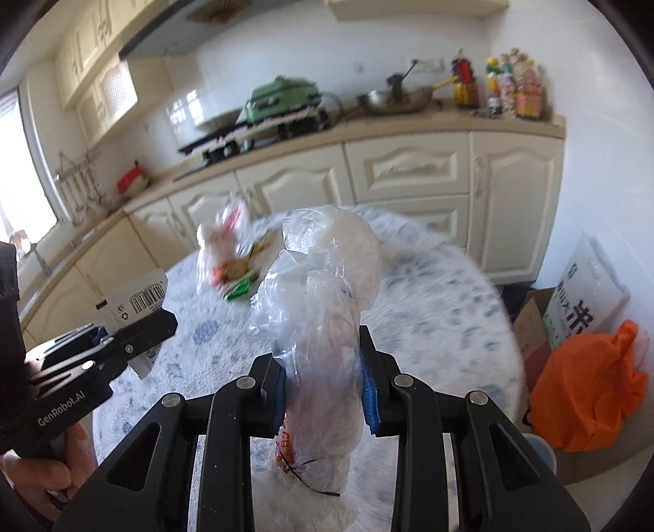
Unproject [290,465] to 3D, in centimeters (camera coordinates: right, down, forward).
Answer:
(-1.3, 8.8, 8.7)

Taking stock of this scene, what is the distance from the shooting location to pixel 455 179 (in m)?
0.690

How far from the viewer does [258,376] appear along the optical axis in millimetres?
84

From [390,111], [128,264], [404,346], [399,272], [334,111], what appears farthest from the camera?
[128,264]

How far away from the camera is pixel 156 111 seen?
1171 millimetres

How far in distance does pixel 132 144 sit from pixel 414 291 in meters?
2.113

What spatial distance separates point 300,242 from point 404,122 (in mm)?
701

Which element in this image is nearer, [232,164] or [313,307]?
[313,307]

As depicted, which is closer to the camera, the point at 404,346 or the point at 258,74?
the point at 404,346

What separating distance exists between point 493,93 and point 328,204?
2.564ft

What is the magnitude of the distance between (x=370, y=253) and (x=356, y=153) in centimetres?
69.6

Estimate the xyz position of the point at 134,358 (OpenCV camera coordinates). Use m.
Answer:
(-0.105, 0.050, 0.107)

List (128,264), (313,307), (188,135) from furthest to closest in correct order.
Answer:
(188,135) → (128,264) → (313,307)

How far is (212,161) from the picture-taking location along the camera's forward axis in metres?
0.931

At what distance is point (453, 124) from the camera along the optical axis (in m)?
0.577

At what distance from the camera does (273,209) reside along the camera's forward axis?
35.49 inches

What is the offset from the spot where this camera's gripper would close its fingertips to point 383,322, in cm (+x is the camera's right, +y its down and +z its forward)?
(5.9, 1.5, 10.5)

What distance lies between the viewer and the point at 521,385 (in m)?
0.140

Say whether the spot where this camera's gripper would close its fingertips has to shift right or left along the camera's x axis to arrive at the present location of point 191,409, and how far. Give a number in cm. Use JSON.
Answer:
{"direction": "left", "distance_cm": 4.3}

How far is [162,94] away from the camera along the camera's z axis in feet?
3.313

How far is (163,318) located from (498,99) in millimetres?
1069

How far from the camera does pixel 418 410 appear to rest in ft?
0.204

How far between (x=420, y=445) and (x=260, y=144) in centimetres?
98.6

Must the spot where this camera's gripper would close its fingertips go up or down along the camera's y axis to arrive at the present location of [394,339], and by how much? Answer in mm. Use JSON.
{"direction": "down", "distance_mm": 27}

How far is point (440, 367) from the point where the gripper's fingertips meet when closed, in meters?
0.119

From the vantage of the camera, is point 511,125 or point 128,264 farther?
point 128,264

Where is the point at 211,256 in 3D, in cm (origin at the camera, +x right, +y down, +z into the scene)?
(-13.6, -1.5, 29.6)
